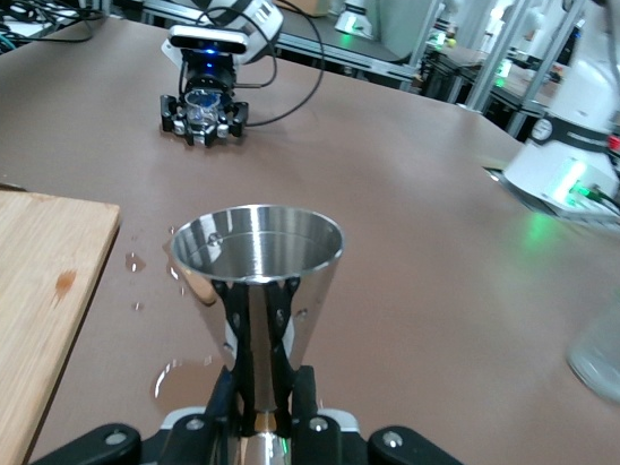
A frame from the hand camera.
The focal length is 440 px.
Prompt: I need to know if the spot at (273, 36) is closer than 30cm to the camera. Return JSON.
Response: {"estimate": false}

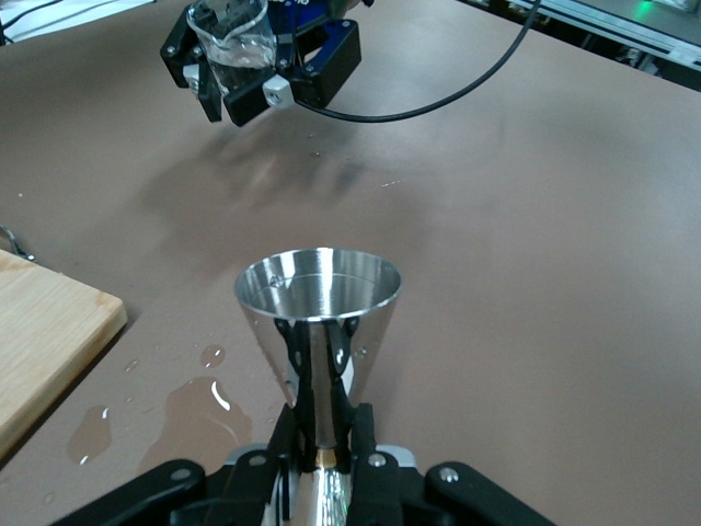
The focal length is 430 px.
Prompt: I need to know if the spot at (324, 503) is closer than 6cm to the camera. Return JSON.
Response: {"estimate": false}

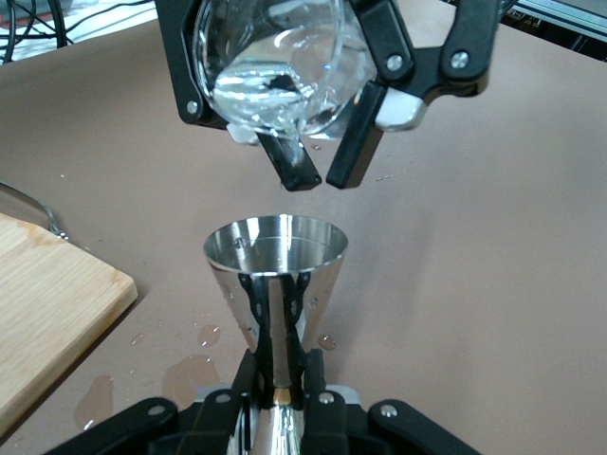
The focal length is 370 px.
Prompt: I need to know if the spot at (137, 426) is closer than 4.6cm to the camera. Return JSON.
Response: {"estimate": false}

